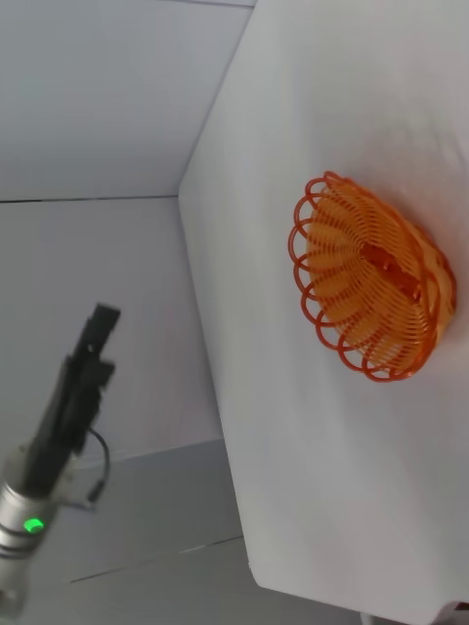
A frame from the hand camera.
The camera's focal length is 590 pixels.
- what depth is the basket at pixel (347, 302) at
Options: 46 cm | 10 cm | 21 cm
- 46 cm
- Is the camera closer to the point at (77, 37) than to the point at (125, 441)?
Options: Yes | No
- Yes
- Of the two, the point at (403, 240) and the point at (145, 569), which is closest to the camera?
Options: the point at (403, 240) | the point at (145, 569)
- the point at (403, 240)
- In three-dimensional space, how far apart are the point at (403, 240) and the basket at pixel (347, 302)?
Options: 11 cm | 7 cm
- 7 cm
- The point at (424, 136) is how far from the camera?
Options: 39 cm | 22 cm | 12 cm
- 39 cm
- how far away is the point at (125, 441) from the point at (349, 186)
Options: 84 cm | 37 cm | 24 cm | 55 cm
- 55 cm
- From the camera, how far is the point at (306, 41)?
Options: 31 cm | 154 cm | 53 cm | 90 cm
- 53 cm
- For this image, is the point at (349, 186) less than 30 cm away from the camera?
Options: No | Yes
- No
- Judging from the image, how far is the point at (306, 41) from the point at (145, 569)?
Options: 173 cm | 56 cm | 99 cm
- 99 cm
